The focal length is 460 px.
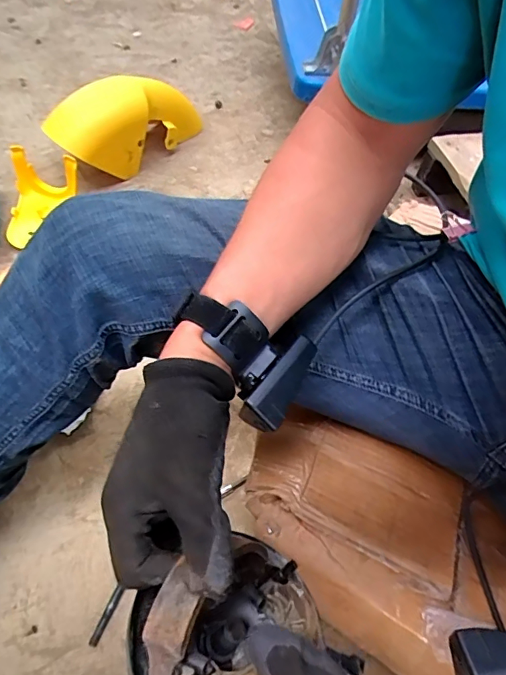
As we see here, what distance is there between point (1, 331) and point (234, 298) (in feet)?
0.80

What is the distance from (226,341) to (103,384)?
0.20 meters

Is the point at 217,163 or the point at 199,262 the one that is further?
the point at 217,163

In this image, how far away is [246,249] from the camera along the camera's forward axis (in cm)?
31.2

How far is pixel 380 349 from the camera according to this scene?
374mm

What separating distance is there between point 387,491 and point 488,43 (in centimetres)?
33.7

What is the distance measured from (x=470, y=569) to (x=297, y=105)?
1067 millimetres

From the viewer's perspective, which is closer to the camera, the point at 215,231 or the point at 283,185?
the point at 283,185

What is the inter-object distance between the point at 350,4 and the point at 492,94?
2.236 feet

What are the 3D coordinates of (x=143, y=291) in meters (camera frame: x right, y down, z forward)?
(-0.088, -0.037, 0.372)

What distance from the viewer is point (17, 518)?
0.58 metres

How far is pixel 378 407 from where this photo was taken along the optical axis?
1.281 ft

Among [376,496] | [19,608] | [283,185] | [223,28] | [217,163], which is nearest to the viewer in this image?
[283,185]

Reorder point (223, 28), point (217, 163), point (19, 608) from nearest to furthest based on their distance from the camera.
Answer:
point (19, 608)
point (217, 163)
point (223, 28)

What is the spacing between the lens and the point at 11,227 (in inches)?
32.21

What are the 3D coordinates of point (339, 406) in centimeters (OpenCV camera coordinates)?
(7.5, 6.0, 40.1)

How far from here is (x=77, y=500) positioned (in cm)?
59.4

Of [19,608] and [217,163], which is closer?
[19,608]

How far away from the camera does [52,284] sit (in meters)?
0.38

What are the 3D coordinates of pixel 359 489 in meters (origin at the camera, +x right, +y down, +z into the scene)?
(0.094, 0.134, 0.407)

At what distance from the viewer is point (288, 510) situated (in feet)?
1.29

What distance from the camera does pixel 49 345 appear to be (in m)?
0.41

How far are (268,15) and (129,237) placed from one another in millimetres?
1348
